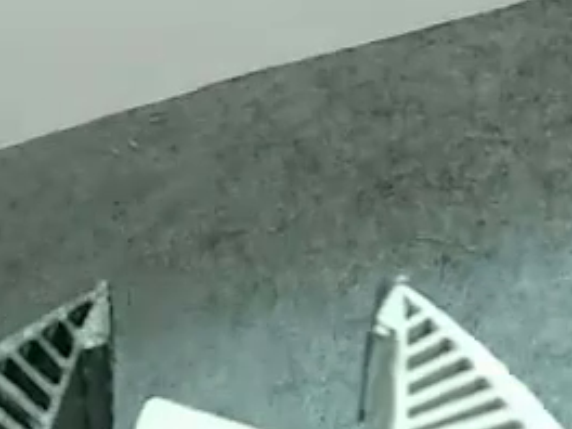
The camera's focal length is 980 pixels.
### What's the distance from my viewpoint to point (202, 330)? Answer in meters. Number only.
0.338

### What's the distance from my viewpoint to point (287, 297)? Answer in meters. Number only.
0.346

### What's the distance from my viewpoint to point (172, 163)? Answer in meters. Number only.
0.376

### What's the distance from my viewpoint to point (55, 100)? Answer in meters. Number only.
0.373

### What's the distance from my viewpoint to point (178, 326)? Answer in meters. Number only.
0.339

